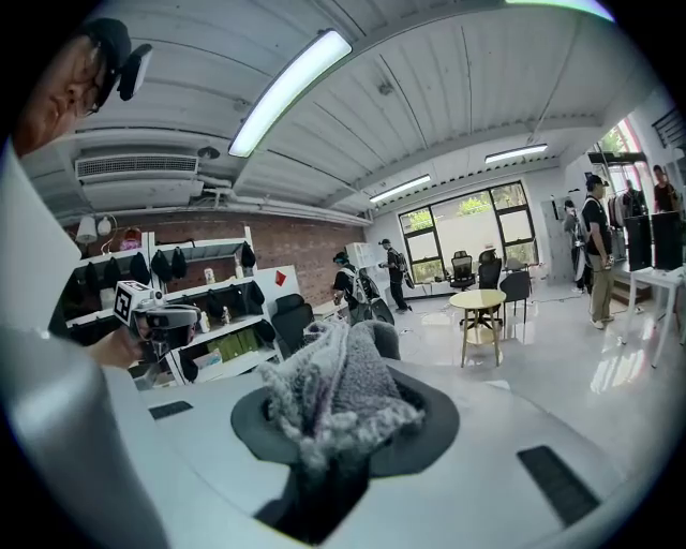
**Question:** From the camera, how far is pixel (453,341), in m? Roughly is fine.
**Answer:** Roughly 2.0 meters.

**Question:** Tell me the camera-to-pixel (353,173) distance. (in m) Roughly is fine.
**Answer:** I'd estimate 2.7 meters.

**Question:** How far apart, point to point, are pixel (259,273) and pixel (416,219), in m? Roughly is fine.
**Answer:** Looks like 4.5 meters.

